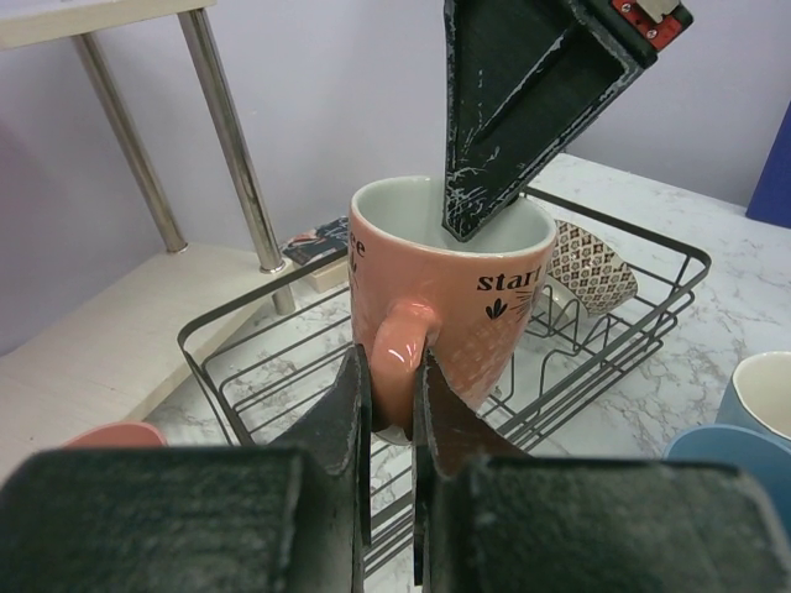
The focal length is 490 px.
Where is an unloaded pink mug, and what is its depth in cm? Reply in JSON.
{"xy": [446, 295], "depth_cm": 13.7}
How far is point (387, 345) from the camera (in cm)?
12.4
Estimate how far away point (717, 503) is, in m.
0.032
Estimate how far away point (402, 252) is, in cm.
13.5
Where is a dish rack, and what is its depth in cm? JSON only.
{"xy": [276, 367], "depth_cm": 52.6}
